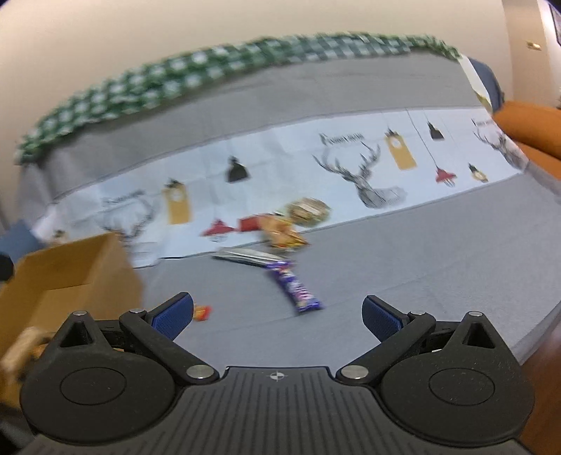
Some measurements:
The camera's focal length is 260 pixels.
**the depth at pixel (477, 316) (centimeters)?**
Around 7.4 cm.

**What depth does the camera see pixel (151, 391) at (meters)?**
It's roughly 0.046 m from the lens.

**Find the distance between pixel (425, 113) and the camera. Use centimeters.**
Close to 66.2 cm.

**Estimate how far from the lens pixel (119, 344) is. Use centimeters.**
Maybe 7.8 cm.

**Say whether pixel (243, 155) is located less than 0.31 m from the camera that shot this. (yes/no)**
No.

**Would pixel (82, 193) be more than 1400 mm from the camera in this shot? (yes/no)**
No.

